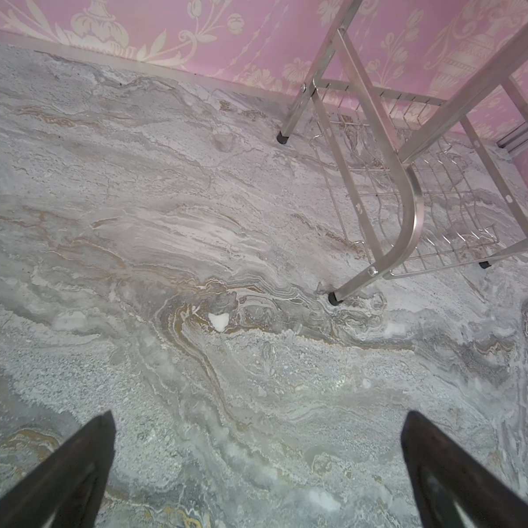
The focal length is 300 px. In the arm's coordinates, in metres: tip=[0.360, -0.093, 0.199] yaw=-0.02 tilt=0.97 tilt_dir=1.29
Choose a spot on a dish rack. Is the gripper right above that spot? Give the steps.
Dish rack: pixel (409, 191)
Where the gripper would land: (177, 422)
Offset right in the picture: about 0.150 m
Offset up in the picture: about 0.157 m
Picture right, in the arm's axes = (cos(yaw), sin(yaw)) = (cos(-0.02), sin(-0.02)) = (1.000, -0.020)
Picture up, in the arm's axes = (-sin(yaw), cos(yaw)) = (0.020, 1.000)
Move = offset right * picture right + offset up * picture up = 0.150 * (1.000, -0.020) + 0.157 * (0.020, 1.000) = (0.153, 0.154) m
Target = tip + move = (0.360, -0.093) + (0.153, 0.154) = (0.513, 0.061) m
Length of the move = sqrt(0.153^2 + 0.154^2) = 0.217 m
Lined up (within 0.02 m)? 0.217 >= 0.02, so no
